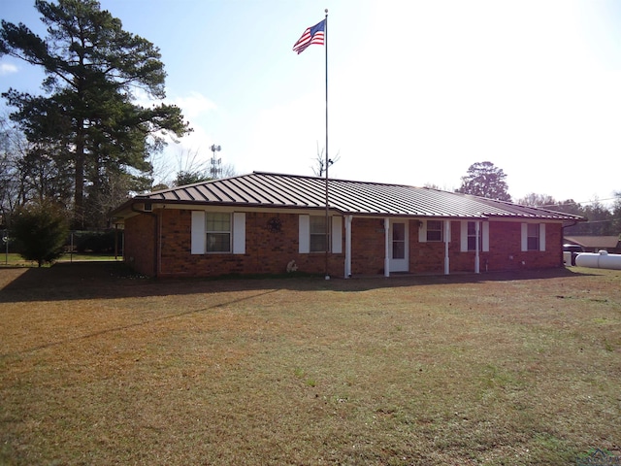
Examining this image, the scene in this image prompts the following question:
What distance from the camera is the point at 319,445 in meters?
2.87

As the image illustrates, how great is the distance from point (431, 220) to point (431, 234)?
0.53 m

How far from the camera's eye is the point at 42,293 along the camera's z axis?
9.37m

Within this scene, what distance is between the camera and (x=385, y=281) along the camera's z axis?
12852 millimetres

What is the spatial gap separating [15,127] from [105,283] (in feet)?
79.1

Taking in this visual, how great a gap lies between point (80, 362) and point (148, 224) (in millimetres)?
9221

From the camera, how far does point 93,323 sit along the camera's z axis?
6348mm

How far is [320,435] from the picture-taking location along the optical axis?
9.84 ft

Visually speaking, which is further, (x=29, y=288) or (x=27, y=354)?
(x=29, y=288)

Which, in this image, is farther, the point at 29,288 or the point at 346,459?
the point at 29,288

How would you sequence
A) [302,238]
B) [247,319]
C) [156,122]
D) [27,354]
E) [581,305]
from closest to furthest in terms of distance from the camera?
[27,354] → [247,319] → [581,305] → [302,238] → [156,122]

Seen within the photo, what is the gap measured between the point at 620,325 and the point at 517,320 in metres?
1.51

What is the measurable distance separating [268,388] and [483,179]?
64796 millimetres

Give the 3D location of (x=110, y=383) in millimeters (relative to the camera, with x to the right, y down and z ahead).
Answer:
(-1850, 1393, 3877)

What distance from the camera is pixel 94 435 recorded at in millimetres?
2928

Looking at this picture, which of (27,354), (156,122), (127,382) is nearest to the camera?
(127,382)

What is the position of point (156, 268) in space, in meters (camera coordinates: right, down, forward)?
(-4.36, 1.01, 11.91)

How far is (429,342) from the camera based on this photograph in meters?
5.54

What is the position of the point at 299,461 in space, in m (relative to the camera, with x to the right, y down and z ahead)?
(-0.07, 1.46, 2.68)

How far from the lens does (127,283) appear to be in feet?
36.9

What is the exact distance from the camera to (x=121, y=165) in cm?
3105

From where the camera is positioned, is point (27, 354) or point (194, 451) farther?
point (27, 354)

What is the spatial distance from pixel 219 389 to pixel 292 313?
12.3 ft
